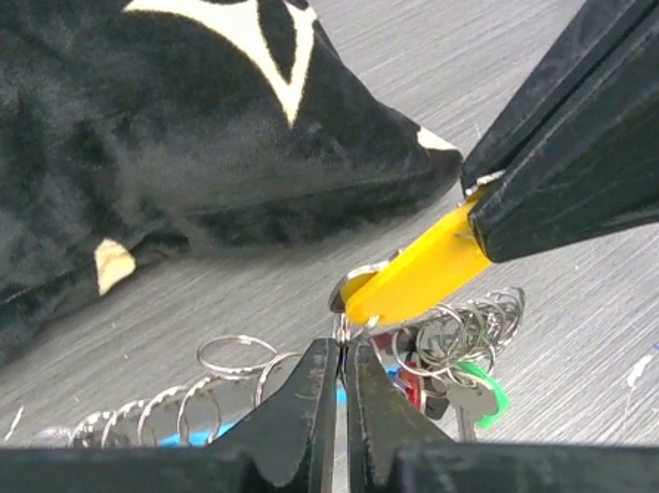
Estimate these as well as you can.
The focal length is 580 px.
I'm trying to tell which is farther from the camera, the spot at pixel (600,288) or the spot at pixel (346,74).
My answer is the spot at pixel (600,288).
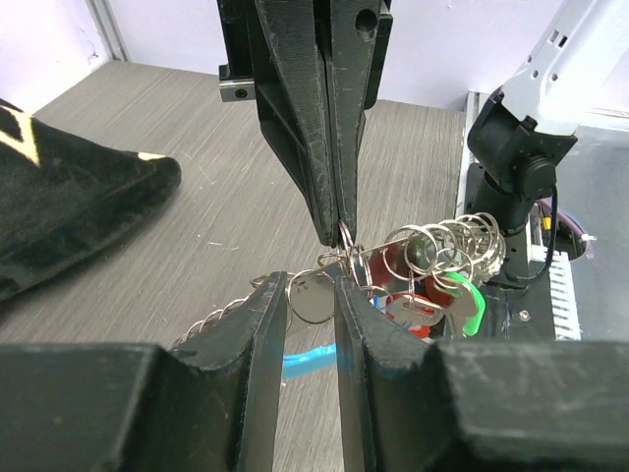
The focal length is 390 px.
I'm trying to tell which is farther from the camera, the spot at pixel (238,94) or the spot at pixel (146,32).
My answer is the spot at pixel (146,32).
